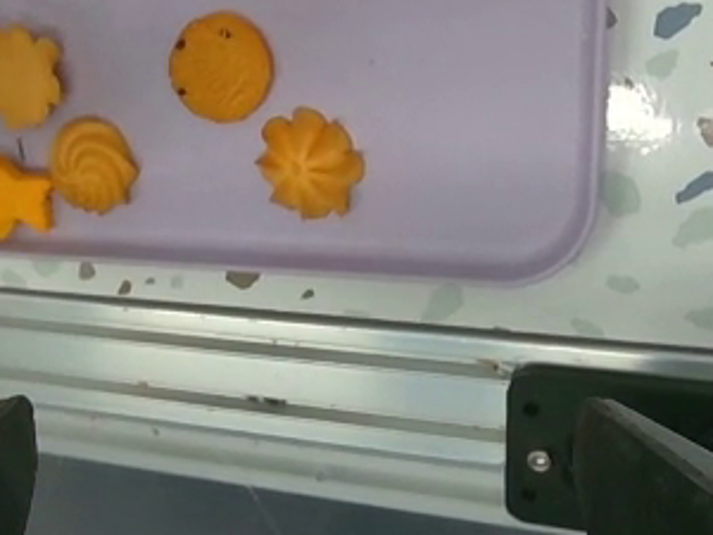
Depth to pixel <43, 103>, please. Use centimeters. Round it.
approximately 38 cm
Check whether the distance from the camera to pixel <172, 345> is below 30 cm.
no
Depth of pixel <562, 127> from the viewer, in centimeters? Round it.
approximately 34 cm
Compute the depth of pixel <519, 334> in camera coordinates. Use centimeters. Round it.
approximately 37 cm
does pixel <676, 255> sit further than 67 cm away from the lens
no
